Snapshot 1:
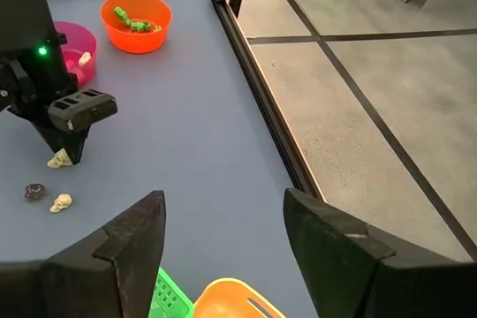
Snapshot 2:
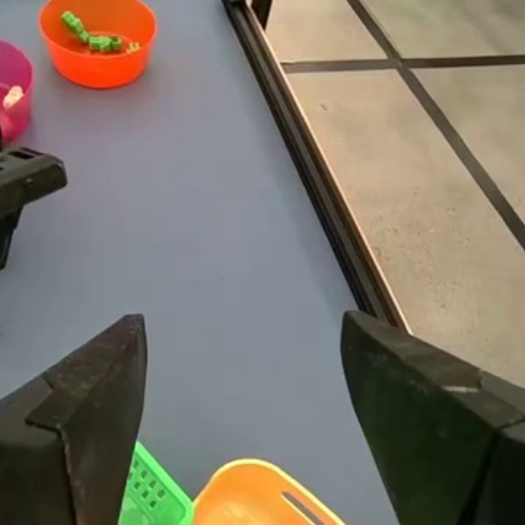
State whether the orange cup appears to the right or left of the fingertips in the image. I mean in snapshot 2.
left
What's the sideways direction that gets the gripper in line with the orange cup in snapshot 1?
left
